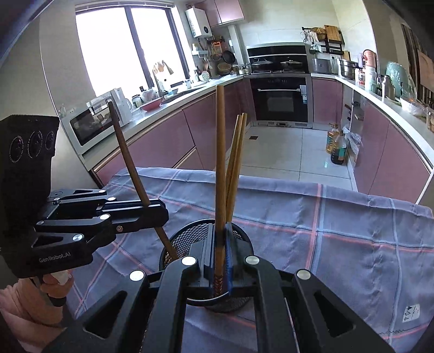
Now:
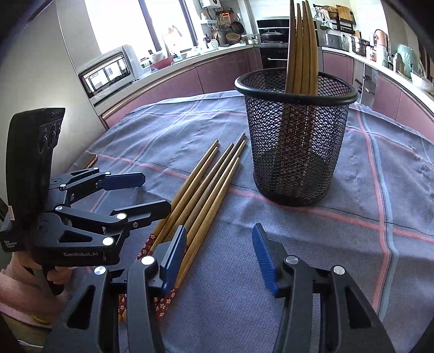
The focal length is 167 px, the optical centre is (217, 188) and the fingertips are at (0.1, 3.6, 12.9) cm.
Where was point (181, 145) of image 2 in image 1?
[152, 240]
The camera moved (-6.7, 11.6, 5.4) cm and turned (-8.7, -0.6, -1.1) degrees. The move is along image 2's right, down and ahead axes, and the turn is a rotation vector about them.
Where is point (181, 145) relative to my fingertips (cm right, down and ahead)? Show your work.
Match in image 1: (152, 240)
Lens distortion: too large to triangulate
Estimated depth ≈ 24.0 cm
Right of the camera ≈ -5.3 cm
Down from the camera ≈ -6.4 cm
From the fingertips = (right, down, depth) − fingertips = (-5.3, -6.4, 24.0) − (0.1, 3.6, 12.9) = (-5.4, -10.0, 11.1) cm
Would closing now pinch that exact spot? no
